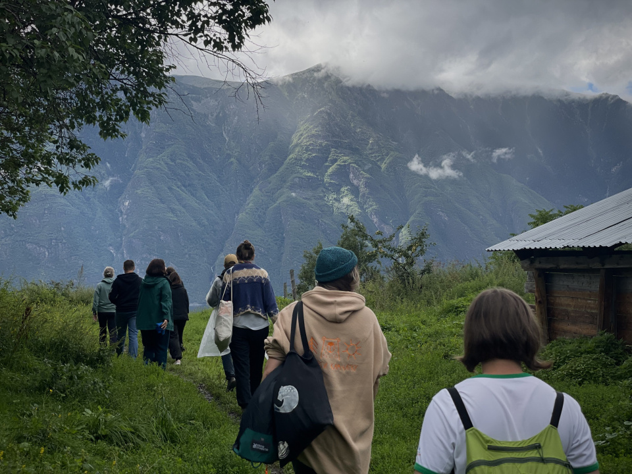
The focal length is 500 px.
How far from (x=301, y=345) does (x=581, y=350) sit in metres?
7.11

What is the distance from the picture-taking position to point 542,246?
848 cm

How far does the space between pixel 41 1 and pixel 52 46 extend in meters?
0.60

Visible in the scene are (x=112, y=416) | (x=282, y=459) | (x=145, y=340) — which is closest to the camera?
(x=282, y=459)

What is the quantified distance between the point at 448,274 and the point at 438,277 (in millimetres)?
460

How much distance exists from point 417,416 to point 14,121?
8657 mm

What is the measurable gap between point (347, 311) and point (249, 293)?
3.21m

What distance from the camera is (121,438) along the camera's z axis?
4617 mm

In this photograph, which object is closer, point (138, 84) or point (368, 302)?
point (138, 84)

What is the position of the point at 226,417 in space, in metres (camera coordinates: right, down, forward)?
(-1.03, 2.08, 5.80)

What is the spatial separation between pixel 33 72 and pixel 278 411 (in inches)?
202

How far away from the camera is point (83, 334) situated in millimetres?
7133

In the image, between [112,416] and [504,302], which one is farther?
[112,416]

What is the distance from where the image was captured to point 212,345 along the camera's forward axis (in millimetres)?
6453

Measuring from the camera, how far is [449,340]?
33.2 ft

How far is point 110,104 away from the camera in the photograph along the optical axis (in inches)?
339

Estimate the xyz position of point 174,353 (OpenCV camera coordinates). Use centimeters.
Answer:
(-258, 211, 916)

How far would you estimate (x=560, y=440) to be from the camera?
1679 mm

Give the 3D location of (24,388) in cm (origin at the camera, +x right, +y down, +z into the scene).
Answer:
(-306, 160, 530)

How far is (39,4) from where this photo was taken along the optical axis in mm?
5367

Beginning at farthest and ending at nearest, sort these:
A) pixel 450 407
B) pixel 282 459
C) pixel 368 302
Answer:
pixel 368 302 → pixel 282 459 → pixel 450 407

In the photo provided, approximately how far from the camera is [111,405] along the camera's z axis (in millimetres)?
5379

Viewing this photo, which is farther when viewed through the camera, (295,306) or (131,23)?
(131,23)
